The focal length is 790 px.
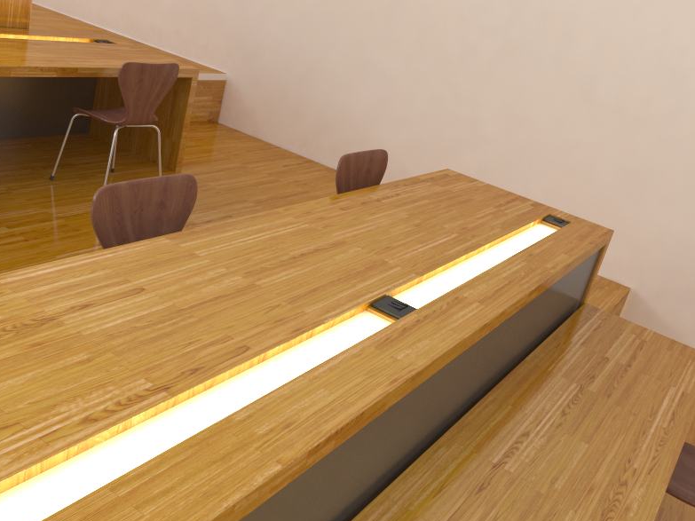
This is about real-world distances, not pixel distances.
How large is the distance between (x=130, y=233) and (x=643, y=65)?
3318 mm

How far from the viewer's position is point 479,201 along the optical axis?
10.2 ft

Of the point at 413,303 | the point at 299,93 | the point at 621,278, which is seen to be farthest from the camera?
the point at 299,93

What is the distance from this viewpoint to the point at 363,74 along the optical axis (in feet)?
17.1

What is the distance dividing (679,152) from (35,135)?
3.61 metres

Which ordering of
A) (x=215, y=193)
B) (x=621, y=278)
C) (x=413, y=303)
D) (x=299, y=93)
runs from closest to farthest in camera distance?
(x=413, y=303), (x=215, y=193), (x=621, y=278), (x=299, y=93)

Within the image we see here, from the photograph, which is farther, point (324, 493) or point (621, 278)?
point (621, 278)

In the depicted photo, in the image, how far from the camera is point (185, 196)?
2213 millimetres

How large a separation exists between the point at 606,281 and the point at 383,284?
2916 mm

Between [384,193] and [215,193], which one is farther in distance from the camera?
[215,193]

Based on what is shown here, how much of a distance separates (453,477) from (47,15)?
5676mm

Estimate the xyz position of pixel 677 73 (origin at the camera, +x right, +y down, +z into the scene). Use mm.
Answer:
(1774, -1008, 4272)

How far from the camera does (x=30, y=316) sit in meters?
1.46

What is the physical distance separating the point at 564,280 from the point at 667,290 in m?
2.06

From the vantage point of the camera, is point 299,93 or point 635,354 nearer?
point 635,354

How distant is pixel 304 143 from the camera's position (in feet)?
18.2

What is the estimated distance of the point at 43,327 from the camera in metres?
1.44

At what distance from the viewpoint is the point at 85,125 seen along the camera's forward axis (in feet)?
15.6

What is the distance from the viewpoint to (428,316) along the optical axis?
193 centimetres

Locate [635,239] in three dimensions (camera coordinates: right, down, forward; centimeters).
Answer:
(164, -12, 455)

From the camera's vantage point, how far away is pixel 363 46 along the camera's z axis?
17.0ft

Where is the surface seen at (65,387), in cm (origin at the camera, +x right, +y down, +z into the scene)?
(-46, 21, 128)

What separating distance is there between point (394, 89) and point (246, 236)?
3230mm
